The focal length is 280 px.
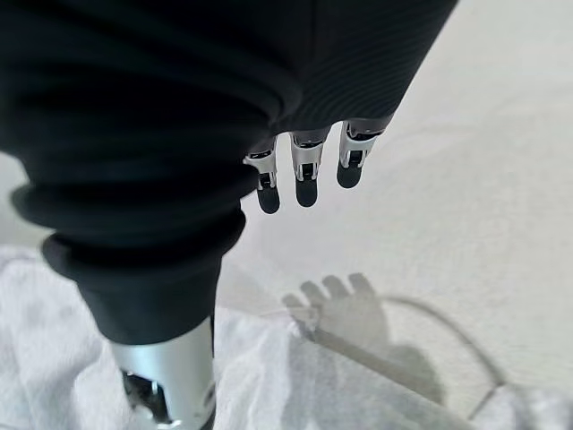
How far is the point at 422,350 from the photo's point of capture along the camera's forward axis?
193 millimetres

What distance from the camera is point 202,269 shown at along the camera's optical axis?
58 millimetres

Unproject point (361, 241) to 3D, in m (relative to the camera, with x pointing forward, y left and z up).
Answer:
(0.275, -0.086, -0.012)

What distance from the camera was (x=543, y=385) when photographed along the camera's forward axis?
0.529 feet

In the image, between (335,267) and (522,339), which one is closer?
(522,339)

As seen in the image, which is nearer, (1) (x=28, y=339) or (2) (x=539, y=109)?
(1) (x=28, y=339)

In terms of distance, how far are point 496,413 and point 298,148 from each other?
176mm

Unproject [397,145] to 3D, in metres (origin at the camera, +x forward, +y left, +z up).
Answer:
(0.316, -0.140, 0.093)

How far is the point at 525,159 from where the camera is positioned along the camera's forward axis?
0.804ft

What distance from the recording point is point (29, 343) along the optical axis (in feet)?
0.543

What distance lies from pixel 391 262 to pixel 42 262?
10.38 inches

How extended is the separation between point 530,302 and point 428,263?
0.067 metres

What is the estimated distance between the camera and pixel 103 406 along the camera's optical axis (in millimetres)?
170

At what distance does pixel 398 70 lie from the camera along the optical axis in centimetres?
7.6

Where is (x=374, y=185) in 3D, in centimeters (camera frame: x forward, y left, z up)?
(30.2, -10.9, 4.6)

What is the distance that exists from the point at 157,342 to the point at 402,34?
8.5cm

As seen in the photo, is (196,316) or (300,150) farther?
(300,150)

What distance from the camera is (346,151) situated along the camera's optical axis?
16.6cm

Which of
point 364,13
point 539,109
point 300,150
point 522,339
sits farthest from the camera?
point 539,109

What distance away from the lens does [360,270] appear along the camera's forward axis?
0.844 feet

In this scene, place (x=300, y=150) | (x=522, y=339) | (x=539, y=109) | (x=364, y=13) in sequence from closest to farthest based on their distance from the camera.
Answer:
(x=364, y=13) < (x=300, y=150) < (x=522, y=339) < (x=539, y=109)

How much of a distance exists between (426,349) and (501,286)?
0.239 ft

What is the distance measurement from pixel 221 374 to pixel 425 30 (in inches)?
8.31
